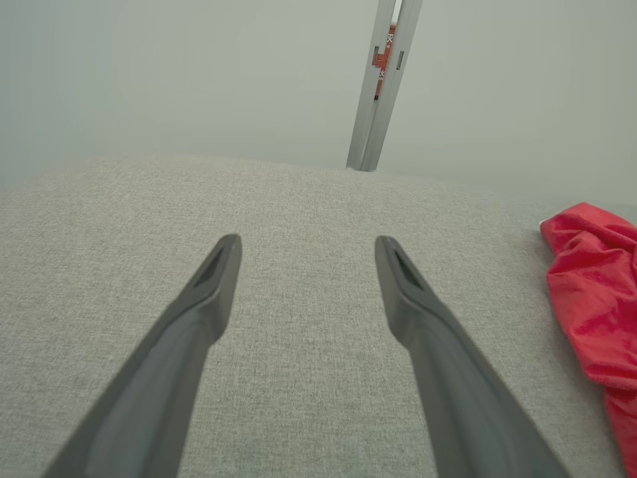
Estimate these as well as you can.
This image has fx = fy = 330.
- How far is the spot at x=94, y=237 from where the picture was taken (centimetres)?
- roughly 26.0cm
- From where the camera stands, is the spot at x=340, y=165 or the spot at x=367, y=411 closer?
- the spot at x=367, y=411
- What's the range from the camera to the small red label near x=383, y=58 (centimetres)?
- roughly 64.3cm
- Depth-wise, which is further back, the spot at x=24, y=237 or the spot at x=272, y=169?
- the spot at x=272, y=169
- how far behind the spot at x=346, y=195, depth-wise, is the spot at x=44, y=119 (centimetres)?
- roughly 27.6cm
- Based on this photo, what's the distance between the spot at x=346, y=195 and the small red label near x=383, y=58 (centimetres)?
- roughly 42.8cm
